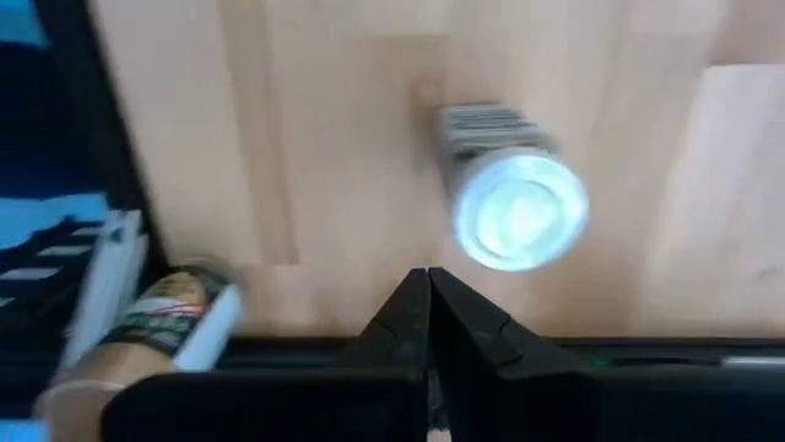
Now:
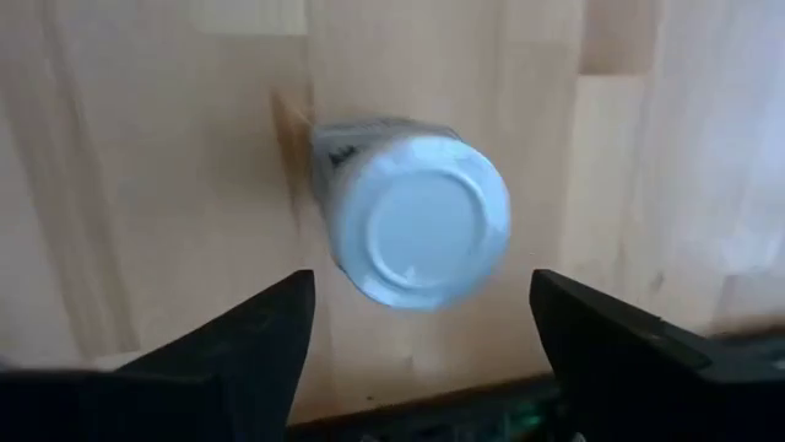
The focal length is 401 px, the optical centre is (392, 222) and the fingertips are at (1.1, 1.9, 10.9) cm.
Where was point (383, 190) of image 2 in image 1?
[488, 194]
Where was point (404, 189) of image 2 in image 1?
[504, 192]
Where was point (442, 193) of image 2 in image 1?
[532, 195]
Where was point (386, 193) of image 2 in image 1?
[491, 195]
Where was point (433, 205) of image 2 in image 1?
[525, 203]
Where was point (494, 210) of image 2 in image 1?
[572, 209]
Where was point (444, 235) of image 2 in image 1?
[532, 224]
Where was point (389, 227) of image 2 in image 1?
[491, 218]
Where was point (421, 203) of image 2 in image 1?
[516, 201]
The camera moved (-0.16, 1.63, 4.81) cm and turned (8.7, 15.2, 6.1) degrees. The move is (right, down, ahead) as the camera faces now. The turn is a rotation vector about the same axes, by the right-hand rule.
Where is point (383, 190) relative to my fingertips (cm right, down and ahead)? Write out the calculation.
Match in image 1: (488, 194)
Lens distortion: small
Corrected for the turn = (488, 194) rotated by (-8.7, -15.2, -6.1) degrees = (380, 251)
Shift in y = 251 - 190 = 61 px
Pixels from centre = 251 - 222 = 29 px
Depth = (focal length · move down - pixels from centre · move ahead) / shift = (401 · 1.63 - 29 · 4.81) / 61 = (653.63 - 139.49) / 61 = 514.14 / 61 = 8.4 cm
Right of the camera = (x - centre x) · depth / focal length = (383 - 392) · 8.4 / 401 = -0.2 cm
Down from the camera = (y - centre y) · depth / focal length = (190 - 222) · 8.4 / 401 = -0.7 cm
Offset = (right, down, depth) - fingertips = (-0.2, -0.7, 8.4) - (1.1, 1.9, 10.9) = (-1.3, -2.6, -2.5) cm
Would closing now pinch that exact spot? no
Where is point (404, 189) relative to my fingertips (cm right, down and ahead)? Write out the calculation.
Match in image 1: (504, 192)
Lens distortion: small
Corrected for the turn = (504, 192) rotated by (-8.7, -15.2, -6.1) degrees = (394, 247)
Shift in y = 247 - 189 = 58 px
Pixels from centre = 247 - 222 = 25 px
Depth = (focal length · move down - pixels from centre · move ahead) / shift = (401 · 1.63 - 25 · 4.81) / 58 = (653.63 - 120.25) / 58 = 533.38 / 58 = 9.2 cm
Right of the camera = (x - centre x) · depth / focal length = (404 - 392) · 9.2 / 401 = 0.3 cm
Down from the camera = (y - centre y) · depth / focal length = (189 - 222) · 9.2 / 401 = -0.8 cm
Offset = (right, down, depth) - fingertips = (0.3, -0.8, 9.2) - (1.1, 1.9, 10.9) = (-0.8, -2.7, -1.7) cm
Would closing now pinch that exact spot? no
